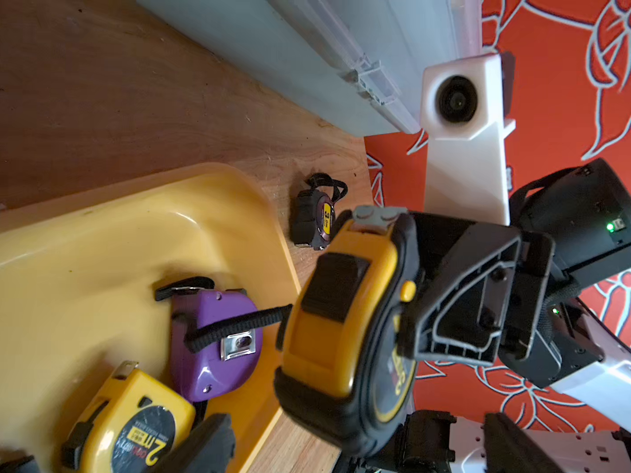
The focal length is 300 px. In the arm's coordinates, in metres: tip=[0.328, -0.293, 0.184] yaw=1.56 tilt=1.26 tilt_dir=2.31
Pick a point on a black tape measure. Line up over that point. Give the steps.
Black tape measure: at (312, 226)
Going straight down, the gripper lands at: (352, 428)
Offset right in the image ≈ 0.176 m, ignoring height (the point only appears left of the landing spot because of the viewpoint)
Offset up in the image ≈ 0.141 m
Image right, in the arm's axes = (cos(yaw), sin(yaw)) = (cos(1.56), sin(1.56)) = (0.011, 1.000)
Image up, in the arm's axes = (-sin(yaw), cos(yaw)) = (-1.000, 0.011)
Move = offset right × image right + offset up × image up = 0.176 × (0.011, 1.000) + 0.141 × (-1.000, 0.011) = (-0.139, 0.178) m
Goal = tip + move = (0.328, -0.293) + (-0.139, 0.178) = (0.189, -0.115) m
Length of the move = √((-0.139)² + 0.178²) = 0.226 m
Already lined up (within 0.02 m)? 0.226 ≥ 0.02, so no
